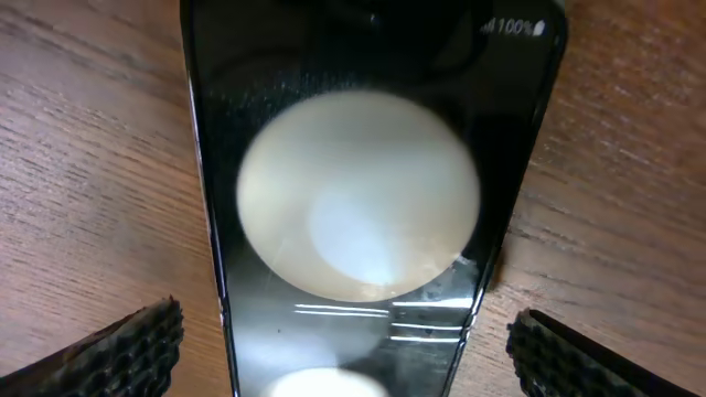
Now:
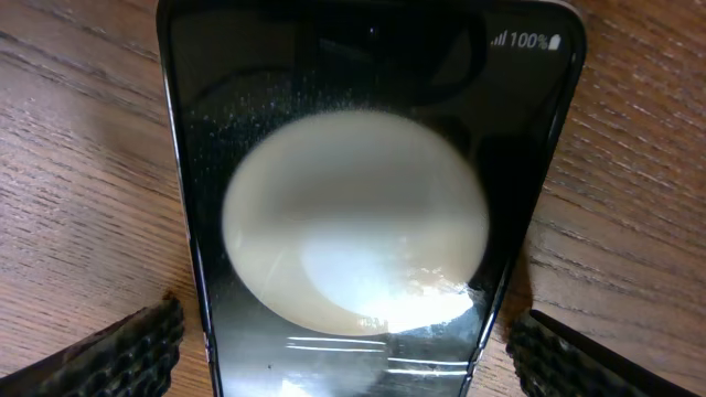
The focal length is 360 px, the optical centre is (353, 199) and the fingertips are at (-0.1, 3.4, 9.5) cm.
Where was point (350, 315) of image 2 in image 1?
[353, 282]
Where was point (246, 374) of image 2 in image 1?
[257, 338]
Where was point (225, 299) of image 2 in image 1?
[238, 265]
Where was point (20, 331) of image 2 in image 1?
[51, 297]
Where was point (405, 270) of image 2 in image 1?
[402, 240]
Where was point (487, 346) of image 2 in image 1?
[479, 314]
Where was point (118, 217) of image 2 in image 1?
[142, 192]
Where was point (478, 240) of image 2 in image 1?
[470, 215]
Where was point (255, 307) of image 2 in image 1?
[266, 274]
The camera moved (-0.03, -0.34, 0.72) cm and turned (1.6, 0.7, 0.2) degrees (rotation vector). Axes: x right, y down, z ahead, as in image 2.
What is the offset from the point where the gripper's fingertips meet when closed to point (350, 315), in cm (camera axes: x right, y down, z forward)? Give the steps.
Same point in image 1: (353, 282)
Lens distortion: small
With the camera's turn undone = (353, 282) rotated by (-1.6, -0.7, -0.2) degrees = (349, 293)
Shift in y = 293 − 315 = -22 px
Pixels from centre = 293 − 199 = 94 px
Depth = (focal length × move down − pixels from centre × move ahead) ÷ shift = (360 × (-0.34) − 94 × 0.72) ÷ (-22) = (-122.4 − 67.68) ÷ (-22) = -190.08 ÷ (-22) = 8.6 cm
Right of the camera = (x − centre x) × depth ÷ focal length = (350 − 353) × 8.6 ÷ 360 = -0.1 cm
Down from the camera = (y − centre y) × depth ÷ focal length = (315 − 199) × 8.6 ÷ 360 = 2.8 cm
Offset = (right, down, depth) − fingertips = (-0.1, 2.8, 8.6) − (-0.1, 3.4, 9.5) = (0.0, -0.6, -0.9) cm
Between the fingers? yes
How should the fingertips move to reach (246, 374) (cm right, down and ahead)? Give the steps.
Same point in image 1: (257, 338)
Lens distortion: small
With the camera's turn undone = (257, 338) rotated by (-1.6, -0.7, -0.2) degrees = (252, 351)
Shift in y = 351 − 374 = -23 px
Pixels from centre = 351 − 199 = 152 px
Depth = (focal length × move down − pixels from centre × move ahead) ÷ shift = (360 × (-0.34) − 152 × 0.72) ÷ (-23) = (-122.4 − 109.44) ÷ (-23) = -231.84 ÷ (-23) = 10.1 cm
Right of the camera = (x − centre x) × depth ÷ focal length = (246 − 353) × 10.1 ÷ 360 = -3.0 cm
Down from the camera = (y − centre y) × depth ÷ focal length = (374 − 199) × 10.1 ÷ 360 = 4.9 cm
Offset = (right, down, depth) − fingertips = (-3.0, 4.9, 10.1) − (-0.1, 3.4, 9.5) = (-2.9, 1.5, 0.6) cm
Between the fingers? maybe
